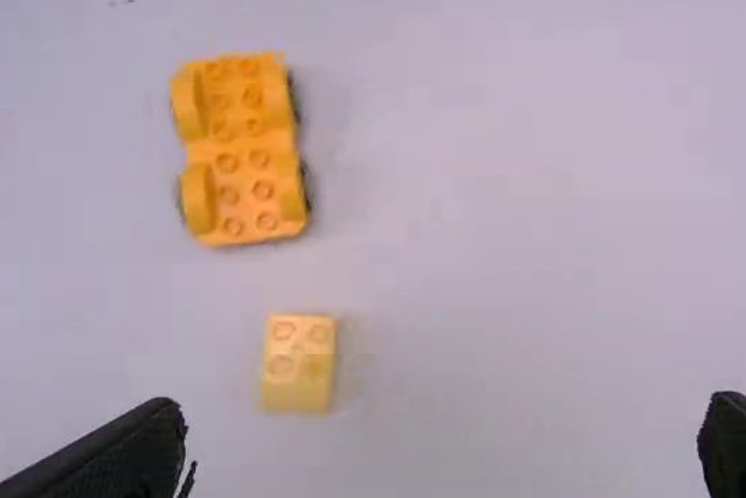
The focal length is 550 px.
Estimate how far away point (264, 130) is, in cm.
27.1
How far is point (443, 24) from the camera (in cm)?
31.6
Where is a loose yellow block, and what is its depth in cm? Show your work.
Position in the image: (298, 364)
Endpoints: (297, 411), (302, 315)
Apparent size = √((302 - 297)² + (411 - 315)²) = 96 px
Physical size ≈ 4.4 cm
Distance from the camera = focal length × physical size / apparent size = 550 × 4.4 / 96 = 25.2 cm
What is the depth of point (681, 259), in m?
0.310
